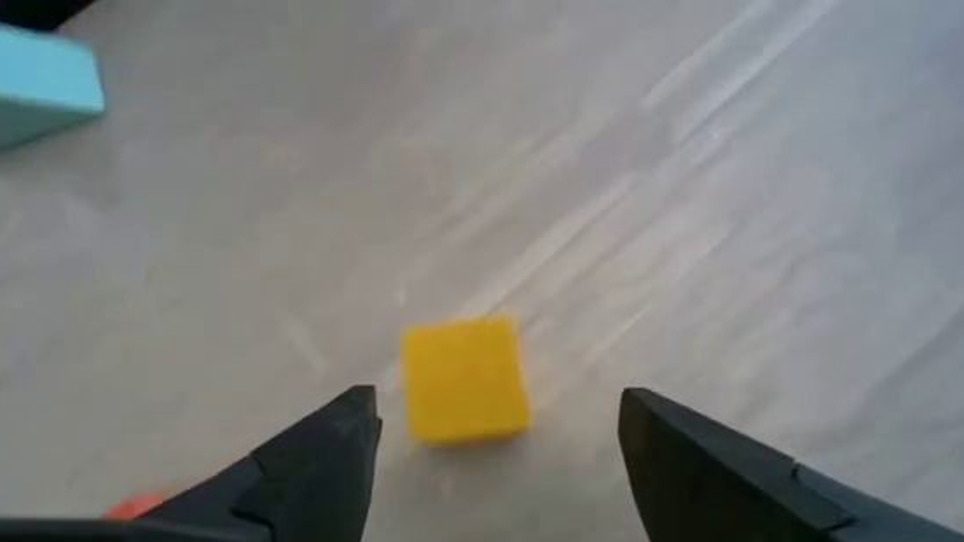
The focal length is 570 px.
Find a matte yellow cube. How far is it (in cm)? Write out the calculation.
Position in the image: (465, 378)
Edges: (455, 320), (472, 441)
Apparent size = √((472 − 455)² + (441 − 320)²) = 122 px
Real size ≈ 3.2 cm
Distance = focal length × real size / apparent size = 570 × 3.2 / 122 = 15.0 cm
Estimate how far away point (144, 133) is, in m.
0.201
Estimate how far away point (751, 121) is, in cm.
18.0
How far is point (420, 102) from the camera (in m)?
0.193
